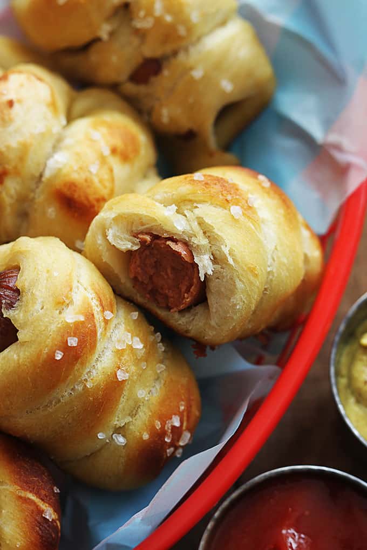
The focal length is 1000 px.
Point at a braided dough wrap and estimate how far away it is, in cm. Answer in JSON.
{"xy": [220, 247], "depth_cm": 30.8}
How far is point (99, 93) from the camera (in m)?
0.378
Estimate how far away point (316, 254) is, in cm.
35.7
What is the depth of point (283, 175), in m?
0.399
